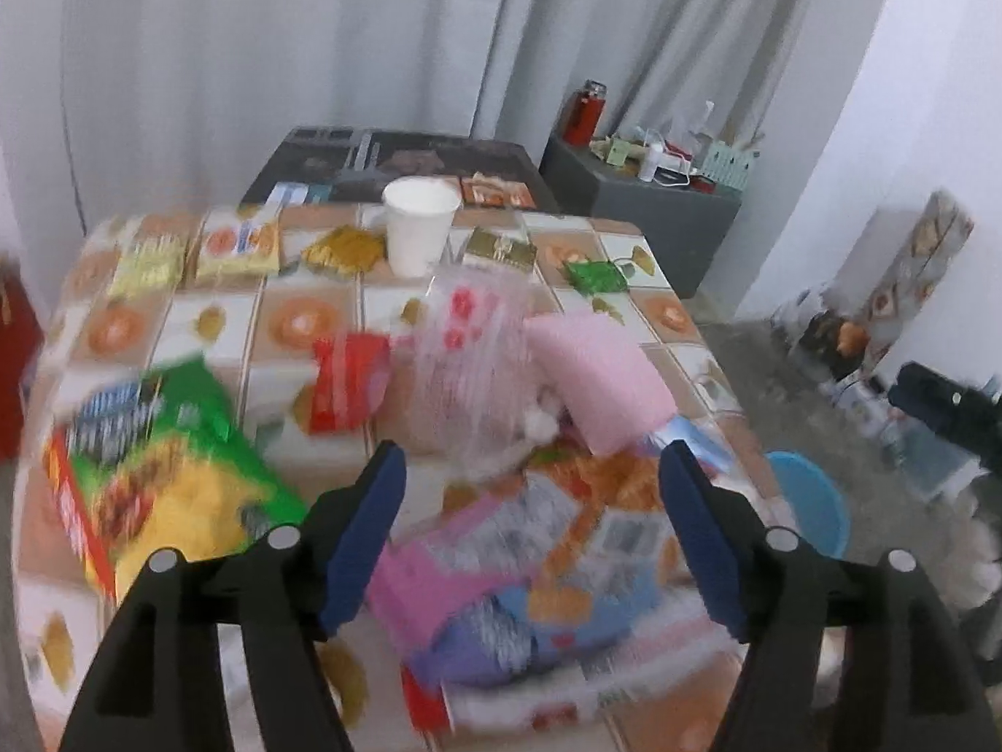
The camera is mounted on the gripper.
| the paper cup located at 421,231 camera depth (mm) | 392 |
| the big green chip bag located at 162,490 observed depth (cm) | 16.8 |
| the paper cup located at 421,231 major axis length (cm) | 10.1 |
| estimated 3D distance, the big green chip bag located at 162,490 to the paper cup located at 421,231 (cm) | 30.2 |
